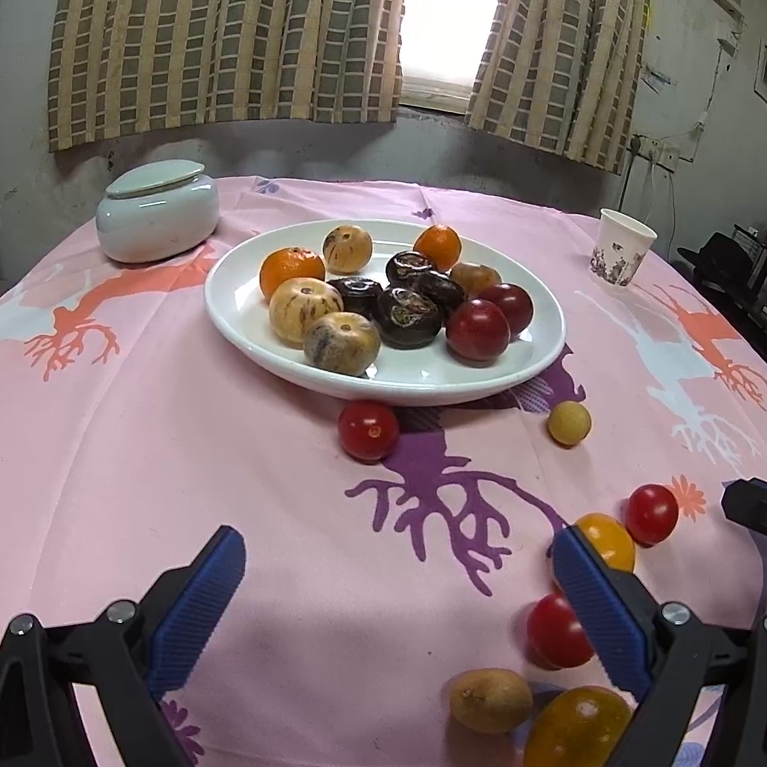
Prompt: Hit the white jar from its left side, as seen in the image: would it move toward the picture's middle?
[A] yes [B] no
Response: A

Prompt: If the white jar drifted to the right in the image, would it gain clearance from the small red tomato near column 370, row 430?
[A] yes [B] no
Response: B

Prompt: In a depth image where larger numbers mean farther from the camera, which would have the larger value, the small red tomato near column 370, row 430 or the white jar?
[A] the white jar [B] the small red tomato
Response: A

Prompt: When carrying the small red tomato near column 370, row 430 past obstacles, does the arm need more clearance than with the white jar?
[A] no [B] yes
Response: A

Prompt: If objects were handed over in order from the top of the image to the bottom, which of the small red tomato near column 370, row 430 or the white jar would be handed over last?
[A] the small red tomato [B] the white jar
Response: A

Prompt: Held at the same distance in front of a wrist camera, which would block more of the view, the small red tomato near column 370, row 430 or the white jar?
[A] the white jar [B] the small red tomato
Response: A

